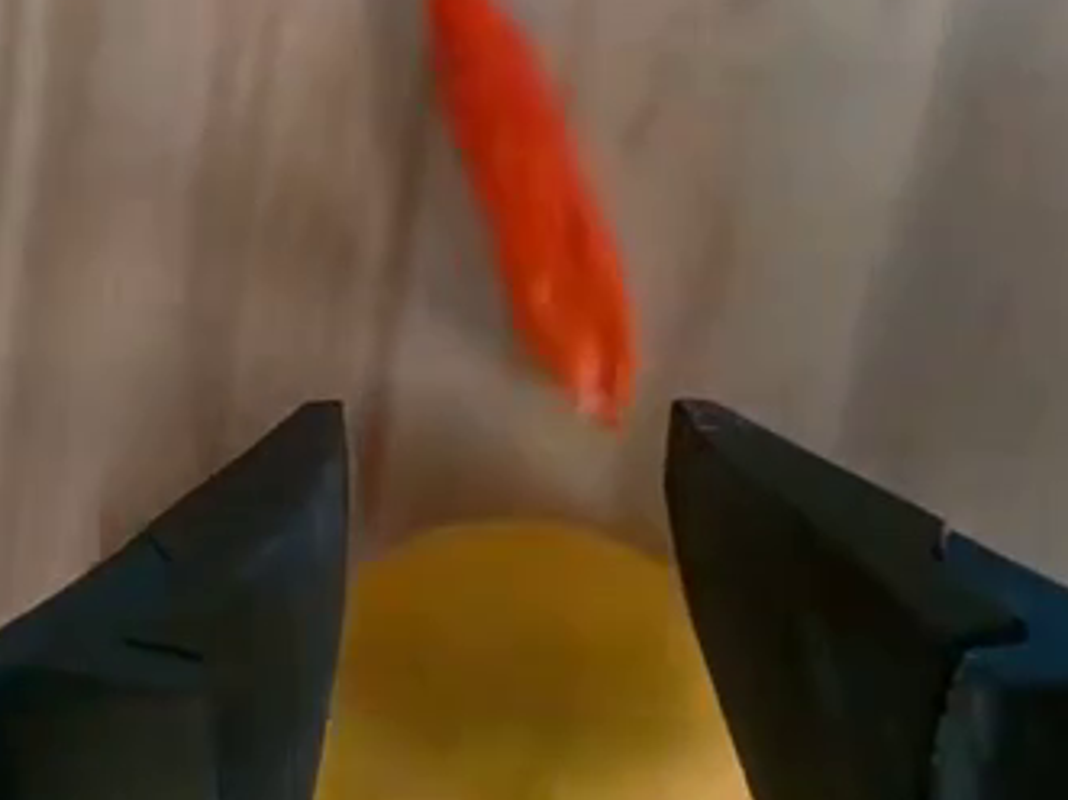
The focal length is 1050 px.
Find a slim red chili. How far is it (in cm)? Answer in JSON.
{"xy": [530, 185], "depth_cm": 11.7}
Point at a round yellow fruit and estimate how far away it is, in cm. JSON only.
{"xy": [504, 650], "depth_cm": 11.0}
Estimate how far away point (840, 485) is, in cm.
8.4
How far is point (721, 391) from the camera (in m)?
0.135
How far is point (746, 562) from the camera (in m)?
0.086
